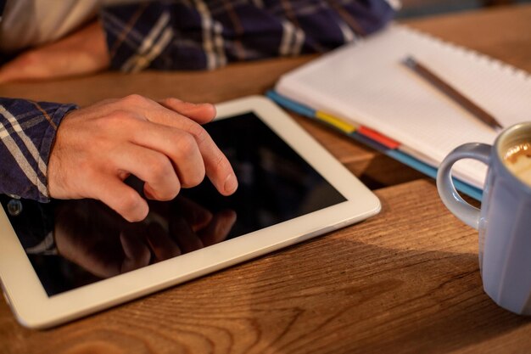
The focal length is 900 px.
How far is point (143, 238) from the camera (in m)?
0.624
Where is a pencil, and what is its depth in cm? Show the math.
Pixel: (451, 92)
Opposite edges: (405, 59), (502, 127)
Apparent size = sqrt((502 - 405)^2 + (127 - 59)^2) = 118 px
Actual size ≈ 10.2 cm
Depth = focal length * actual size / apparent size = 900 * 10.2 / 118 = 77.8 cm
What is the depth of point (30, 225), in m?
0.636
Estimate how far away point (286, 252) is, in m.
0.623
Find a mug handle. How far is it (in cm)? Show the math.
Pixel: (449, 183)
Opposite edges: (455, 216), (466, 143)
Apparent size = sqrt((466 - 455)^2 + (216 - 143)^2) = 74 px
Actual size ≈ 4.8 cm
Depth = focal length * actual size / apparent size = 900 * 4.8 / 74 = 58.4 cm
